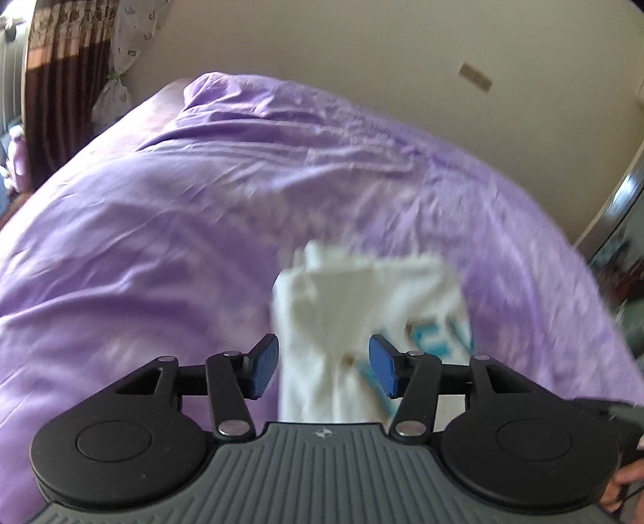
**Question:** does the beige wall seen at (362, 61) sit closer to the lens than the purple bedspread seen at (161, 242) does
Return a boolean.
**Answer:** false

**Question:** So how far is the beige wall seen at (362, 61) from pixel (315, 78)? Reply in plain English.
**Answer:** The estimated distance from pixel (315, 78) to the beige wall seen at (362, 61) is 28.6 cm.

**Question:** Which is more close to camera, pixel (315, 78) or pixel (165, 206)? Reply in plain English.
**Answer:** Of pixel (315, 78) and pixel (165, 206), nearest the camera position is pixel (165, 206).

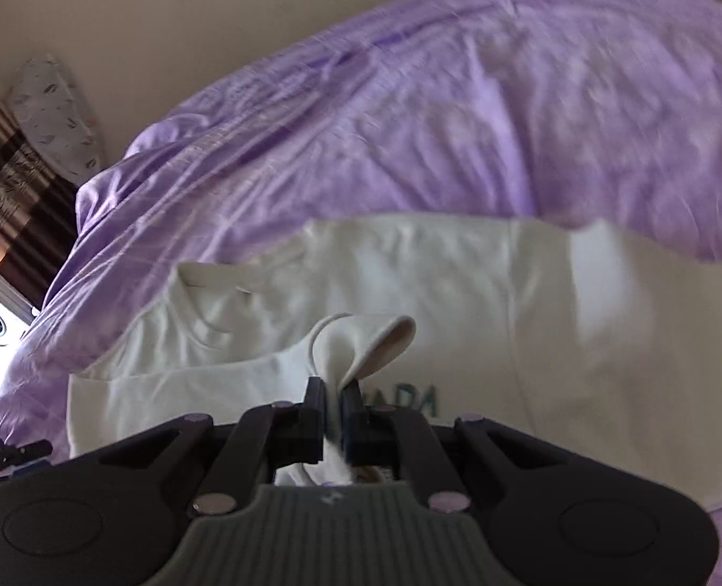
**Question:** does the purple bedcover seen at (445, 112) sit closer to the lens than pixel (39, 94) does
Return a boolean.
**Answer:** true

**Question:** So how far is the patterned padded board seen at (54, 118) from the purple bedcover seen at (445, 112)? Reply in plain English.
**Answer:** The estimated distance from the purple bedcover seen at (445, 112) to the patterned padded board seen at (54, 118) is 180.9 cm.

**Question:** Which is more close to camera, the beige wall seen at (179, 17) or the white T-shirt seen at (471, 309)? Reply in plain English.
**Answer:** Of the beige wall seen at (179, 17) and the white T-shirt seen at (471, 309), nearest the camera position is the white T-shirt.

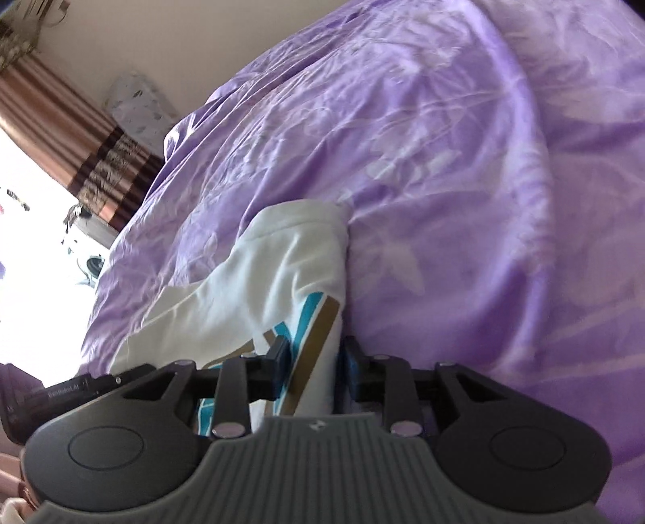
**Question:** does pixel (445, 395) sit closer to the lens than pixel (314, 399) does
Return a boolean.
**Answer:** true

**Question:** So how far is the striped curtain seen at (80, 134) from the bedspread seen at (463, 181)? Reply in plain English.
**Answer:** The estimated distance from the bedspread seen at (463, 181) to the striped curtain seen at (80, 134) is 195.2 cm.

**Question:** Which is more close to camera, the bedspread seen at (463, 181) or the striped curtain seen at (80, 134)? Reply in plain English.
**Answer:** Of the bedspread seen at (463, 181) and the striped curtain seen at (80, 134), nearest the camera position is the bedspread.

